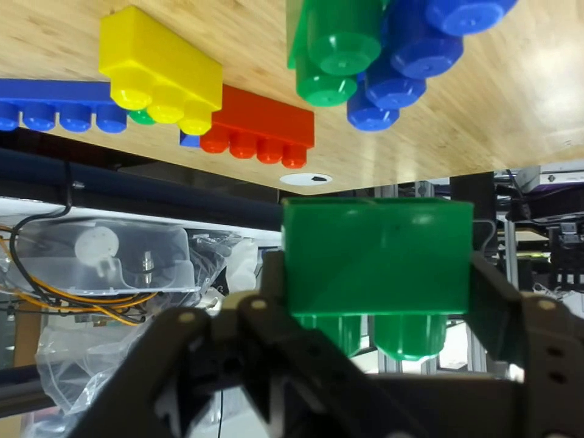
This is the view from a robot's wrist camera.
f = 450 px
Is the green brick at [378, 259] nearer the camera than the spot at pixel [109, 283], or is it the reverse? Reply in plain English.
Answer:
The nearer to the camera, of the green brick at [378, 259] and the spot at pixel [109, 283], is the green brick at [378, 259].
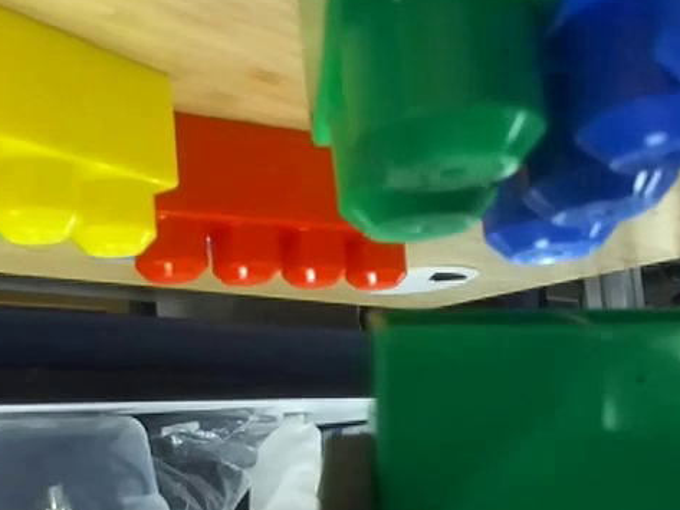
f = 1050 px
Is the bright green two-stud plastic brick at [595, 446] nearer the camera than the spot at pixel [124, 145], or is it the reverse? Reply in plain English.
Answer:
The nearer to the camera, of the bright green two-stud plastic brick at [595, 446] and the spot at pixel [124, 145], is the bright green two-stud plastic brick at [595, 446].
